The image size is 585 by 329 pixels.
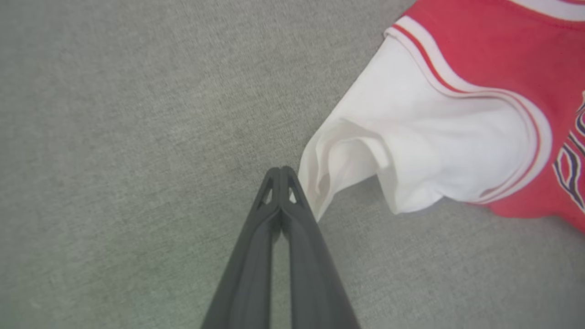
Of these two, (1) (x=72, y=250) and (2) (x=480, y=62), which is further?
(2) (x=480, y=62)

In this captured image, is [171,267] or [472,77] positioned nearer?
[171,267]

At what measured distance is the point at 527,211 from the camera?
0.134 metres

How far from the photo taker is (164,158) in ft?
0.416

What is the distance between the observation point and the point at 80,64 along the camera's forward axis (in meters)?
0.135

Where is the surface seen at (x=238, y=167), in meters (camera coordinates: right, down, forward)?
(-0.030, 0.006, 0.128)

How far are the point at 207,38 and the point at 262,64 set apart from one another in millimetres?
39

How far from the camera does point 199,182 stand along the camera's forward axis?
126mm

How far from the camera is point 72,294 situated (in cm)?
11.6

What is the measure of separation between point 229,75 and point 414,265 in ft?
0.520

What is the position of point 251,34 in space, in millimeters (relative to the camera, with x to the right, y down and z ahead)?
(-26, -79, 141)

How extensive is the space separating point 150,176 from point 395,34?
176mm

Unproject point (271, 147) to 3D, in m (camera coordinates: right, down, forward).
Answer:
(-0.011, -0.006, 0.130)

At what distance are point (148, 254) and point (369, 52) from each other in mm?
178

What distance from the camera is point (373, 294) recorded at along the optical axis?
0.126m

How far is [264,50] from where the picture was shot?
0.458 ft

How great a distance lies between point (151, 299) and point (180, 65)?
0.136 metres

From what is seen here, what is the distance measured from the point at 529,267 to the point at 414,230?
0.091m

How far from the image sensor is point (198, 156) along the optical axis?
12.8cm

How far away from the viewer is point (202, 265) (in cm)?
12.1

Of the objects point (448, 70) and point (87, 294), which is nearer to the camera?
point (87, 294)
